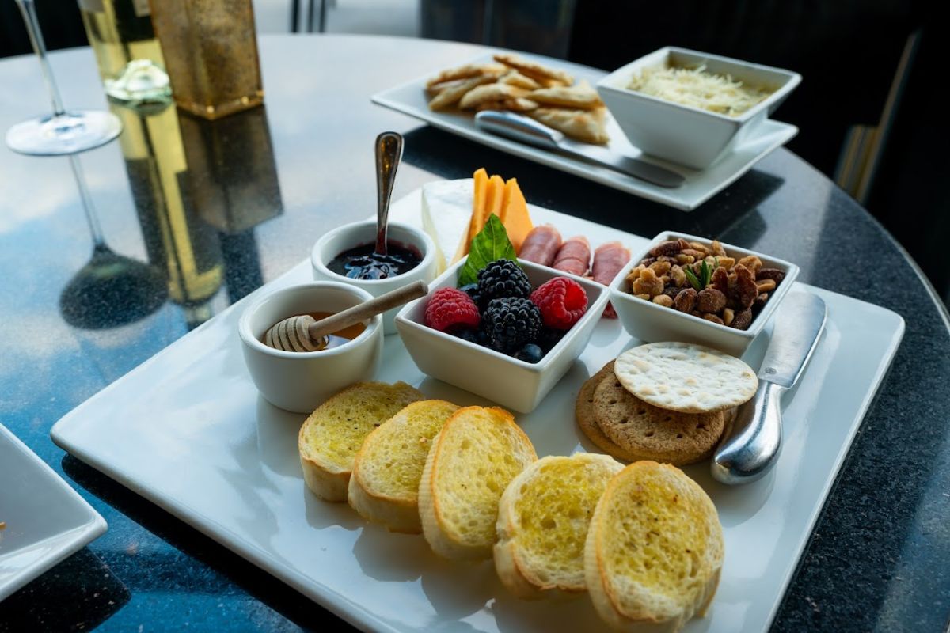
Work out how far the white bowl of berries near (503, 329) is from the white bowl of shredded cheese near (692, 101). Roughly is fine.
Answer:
around 12 inches
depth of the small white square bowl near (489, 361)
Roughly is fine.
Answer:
around 22 inches
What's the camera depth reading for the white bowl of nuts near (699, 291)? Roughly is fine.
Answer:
around 23 inches
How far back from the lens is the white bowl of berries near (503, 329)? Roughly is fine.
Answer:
around 22 inches
